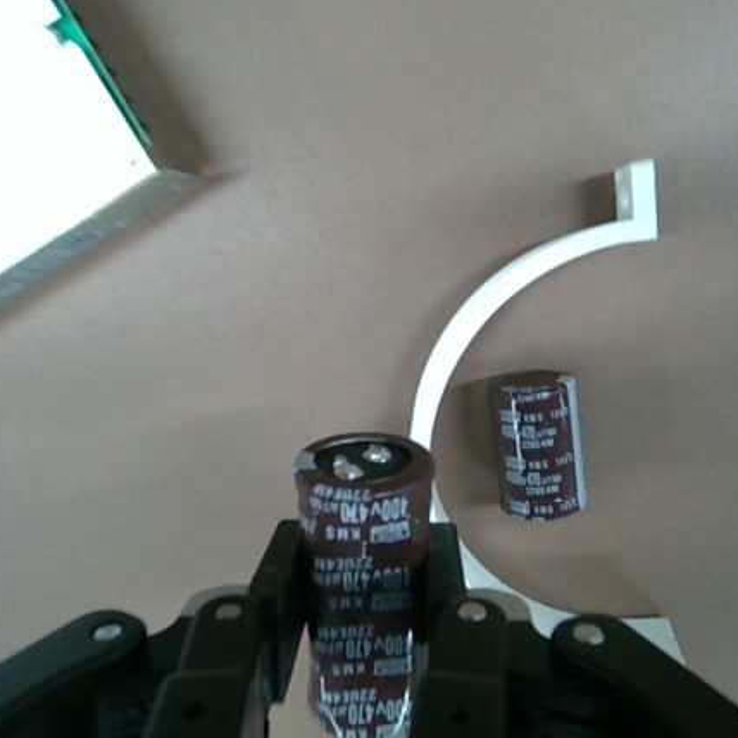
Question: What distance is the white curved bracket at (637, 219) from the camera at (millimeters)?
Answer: About 213 millimeters.

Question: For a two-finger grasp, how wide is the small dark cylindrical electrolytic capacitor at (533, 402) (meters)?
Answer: About 0.027 meters.

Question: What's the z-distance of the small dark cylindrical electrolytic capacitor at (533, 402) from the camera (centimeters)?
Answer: About 21.9 centimeters.

